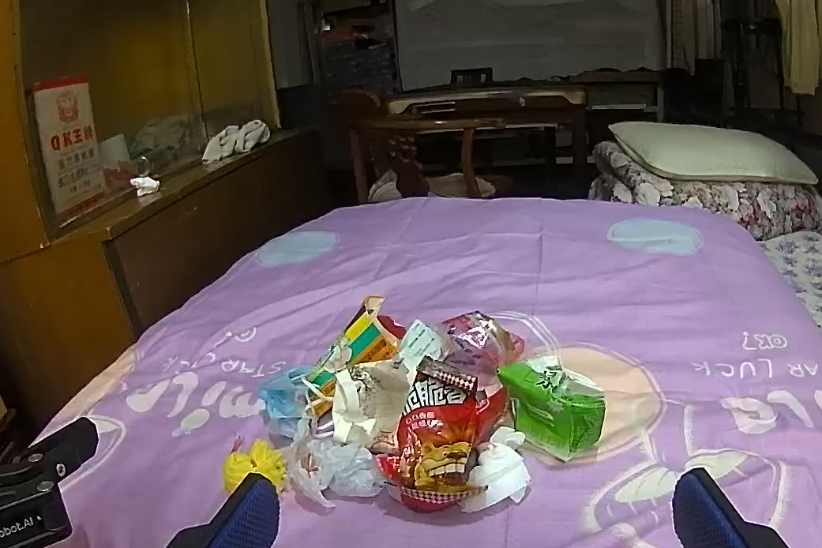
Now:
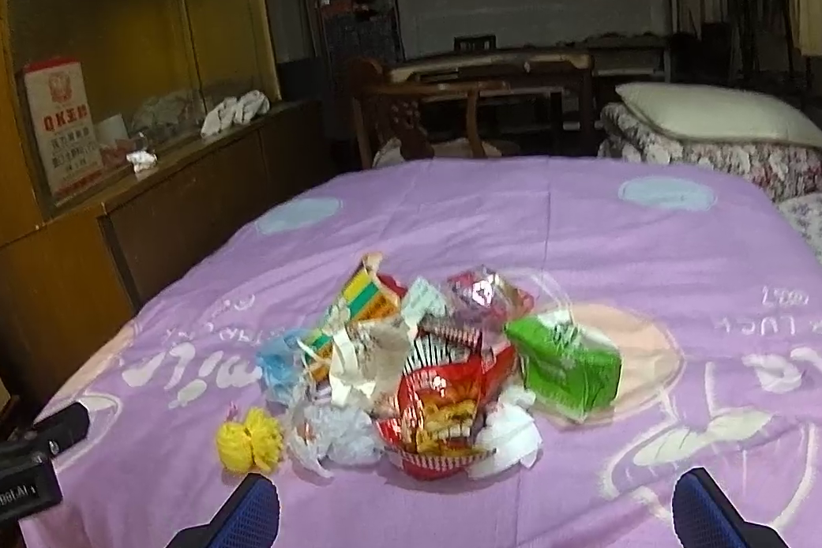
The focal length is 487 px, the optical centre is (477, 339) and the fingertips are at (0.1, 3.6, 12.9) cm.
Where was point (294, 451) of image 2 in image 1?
[297, 482]
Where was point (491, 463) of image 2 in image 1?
[483, 498]
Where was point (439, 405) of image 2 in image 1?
[436, 444]
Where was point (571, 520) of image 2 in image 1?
out of view
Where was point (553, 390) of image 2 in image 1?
[541, 431]
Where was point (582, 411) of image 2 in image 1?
[568, 451]
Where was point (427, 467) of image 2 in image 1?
[424, 501]
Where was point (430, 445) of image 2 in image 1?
[427, 481]
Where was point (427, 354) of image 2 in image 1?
[425, 396]
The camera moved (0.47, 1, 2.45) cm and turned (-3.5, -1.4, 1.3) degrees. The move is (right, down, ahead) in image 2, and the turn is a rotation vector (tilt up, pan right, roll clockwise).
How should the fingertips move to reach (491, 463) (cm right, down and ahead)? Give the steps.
Same point in image 1: (483, 498)
Lens distortion: small
Corrected for the turn = (483, 498) rotated by (3.5, 1.4, -1.3) degrees = (498, 465)
Disparity in x = 498 − 491 = 7 px, too small to triangulate
Depth ≈ 29.5 cm
Right of the camera ≈ 0.9 cm
Down from the camera ≈ 7.7 cm
Offset = (right, down, depth) − fingertips = (0.9, 7.7, 29.5) − (0.1, 3.6, 12.9) = (0.8, 4.1, 16.6) cm
Between the fingers? no
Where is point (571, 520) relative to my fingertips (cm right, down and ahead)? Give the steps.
Same point in image 1: out of view, so can't triangulate
Depth ≈ 26.4 cm
Right of the camera ≈ 5.4 cm
Down from the camera ≈ 10.5 cm
Offset = (right, down, depth) − fingertips = (5.4, 10.5, 26.4) − (0.1, 3.6, 12.9) = (5.3, 6.9, 13.5) cm
Between the fingers? no
